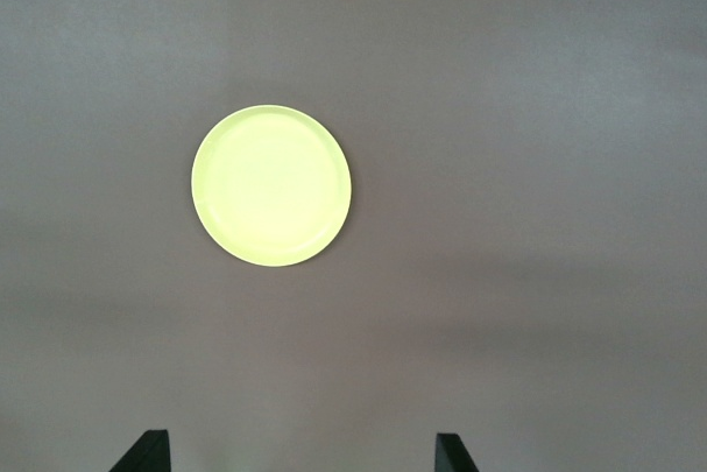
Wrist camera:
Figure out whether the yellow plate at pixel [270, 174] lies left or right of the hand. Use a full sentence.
To bring the tool in line with the yellow plate at pixel [270, 174], nudge it left.
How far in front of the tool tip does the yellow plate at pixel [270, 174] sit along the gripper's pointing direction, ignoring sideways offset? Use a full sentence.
The forward offset of the yellow plate at pixel [270, 174] from the gripper's fingertips along the gripper's axis is 38.6 centimetres.
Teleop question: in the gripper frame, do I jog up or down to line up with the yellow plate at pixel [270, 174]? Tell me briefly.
The gripper should go up.
